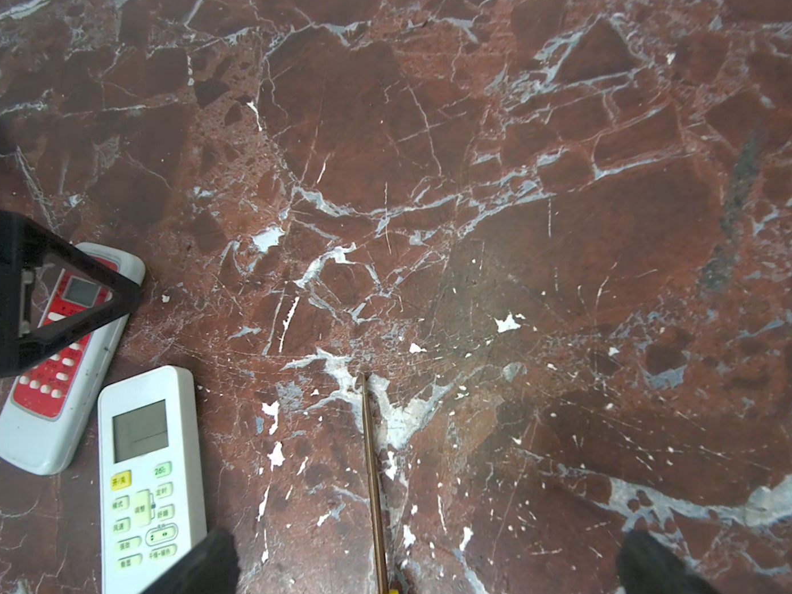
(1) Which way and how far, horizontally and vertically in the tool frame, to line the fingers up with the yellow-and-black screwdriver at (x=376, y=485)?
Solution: 0.021 metres left, 0.064 metres down
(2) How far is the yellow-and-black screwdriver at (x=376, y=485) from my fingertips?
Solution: 0.102 metres
